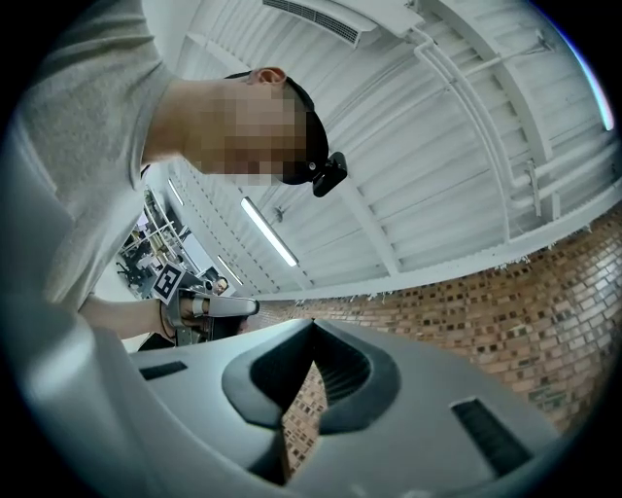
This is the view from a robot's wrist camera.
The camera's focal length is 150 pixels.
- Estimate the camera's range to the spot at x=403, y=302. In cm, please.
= 111.2
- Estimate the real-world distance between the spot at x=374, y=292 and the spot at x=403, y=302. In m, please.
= 0.388
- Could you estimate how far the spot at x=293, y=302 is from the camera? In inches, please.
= 101.6
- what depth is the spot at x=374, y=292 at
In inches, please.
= 58.3
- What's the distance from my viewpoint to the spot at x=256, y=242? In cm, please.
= 305.8
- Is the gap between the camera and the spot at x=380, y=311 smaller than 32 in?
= No.
